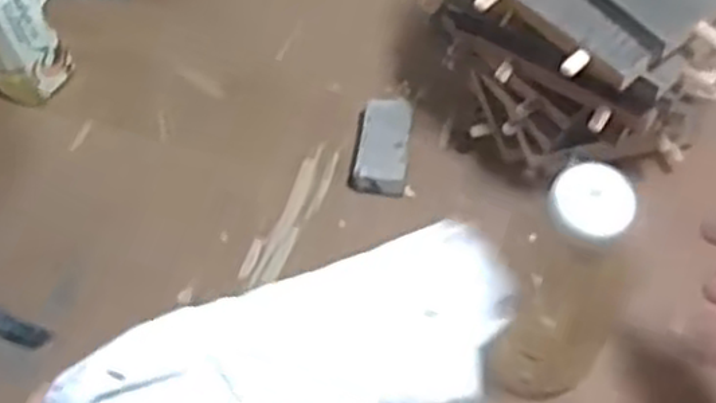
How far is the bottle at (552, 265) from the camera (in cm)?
50.0
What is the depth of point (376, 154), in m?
0.65
